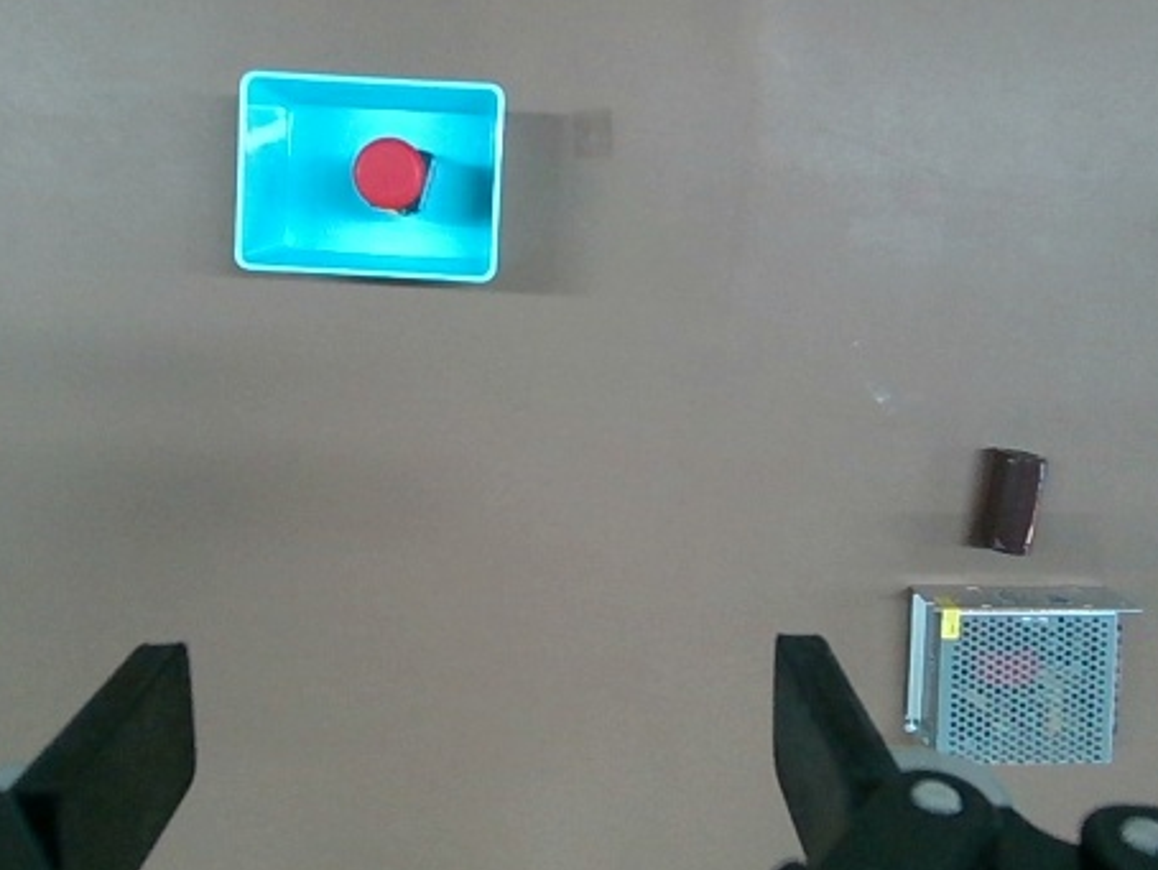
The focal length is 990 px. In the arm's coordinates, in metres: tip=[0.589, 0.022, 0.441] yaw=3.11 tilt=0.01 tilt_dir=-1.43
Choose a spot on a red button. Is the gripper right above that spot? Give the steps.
Red button: pixel (394, 169)
Spot straight below the gripper: (537, 331)
Offset right in the picture ~ -0.073 m
Offset up in the picture ~ 0.098 m
Picture right, in the arm's axes = (cos(yaw), sin(yaw)) = (cos(3.11), sin(3.11)) = (-1.000, 0.032)
Picture up, in the arm's axes = (-sin(yaw), cos(yaw)) = (-0.032, -1.000)
Move = offset right * picture right + offset up * picture up = -0.073 * (-1.000, 0.032) + 0.098 * (-0.032, -1.000) = (0.070, -0.100) m
Target = tip + move = (0.589, 0.022) + (0.070, -0.100) = (0.659, -0.078) m
Length of the move = sqrt(0.070**2 + (-0.100)**2) = 0.122 m
Lined up (within 0.02 m)? 0.122 >= 0.02, so no
